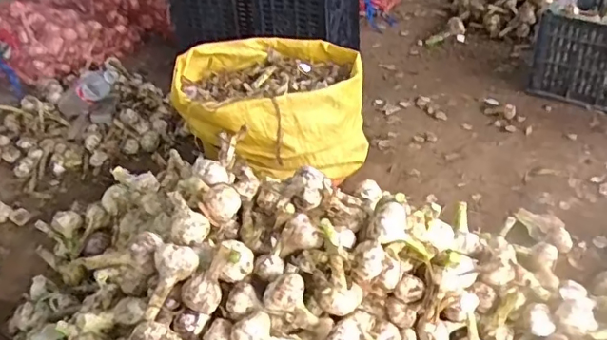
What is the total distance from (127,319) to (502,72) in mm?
1326

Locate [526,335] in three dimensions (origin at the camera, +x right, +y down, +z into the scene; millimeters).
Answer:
(332, 247, 791)

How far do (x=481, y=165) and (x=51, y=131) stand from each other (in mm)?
1138

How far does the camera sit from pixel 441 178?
1155mm

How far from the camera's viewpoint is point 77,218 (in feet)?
3.452

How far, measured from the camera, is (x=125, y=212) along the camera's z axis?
0.942 metres

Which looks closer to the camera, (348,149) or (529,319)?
(529,319)

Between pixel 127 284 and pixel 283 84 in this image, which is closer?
pixel 127 284

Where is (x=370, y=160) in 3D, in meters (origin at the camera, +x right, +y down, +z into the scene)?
(0.155, -0.021, 1.228)

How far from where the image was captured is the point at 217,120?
3.372 ft

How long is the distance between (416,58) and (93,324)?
4.446ft

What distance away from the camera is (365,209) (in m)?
0.835

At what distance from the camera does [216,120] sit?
1030 mm

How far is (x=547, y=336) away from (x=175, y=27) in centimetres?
152.3

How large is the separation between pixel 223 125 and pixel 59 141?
2.083 feet

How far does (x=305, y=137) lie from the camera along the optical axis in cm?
105.0

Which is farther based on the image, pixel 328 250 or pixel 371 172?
pixel 371 172

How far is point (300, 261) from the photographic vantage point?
758mm

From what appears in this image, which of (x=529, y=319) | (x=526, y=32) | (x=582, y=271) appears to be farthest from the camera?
(x=526, y=32)

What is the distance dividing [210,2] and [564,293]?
1.383 metres

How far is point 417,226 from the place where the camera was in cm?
79.8

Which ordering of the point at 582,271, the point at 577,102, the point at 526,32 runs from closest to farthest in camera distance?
the point at 582,271
the point at 577,102
the point at 526,32

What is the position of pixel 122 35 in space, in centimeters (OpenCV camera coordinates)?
(-63.5, -47.2, 186.5)
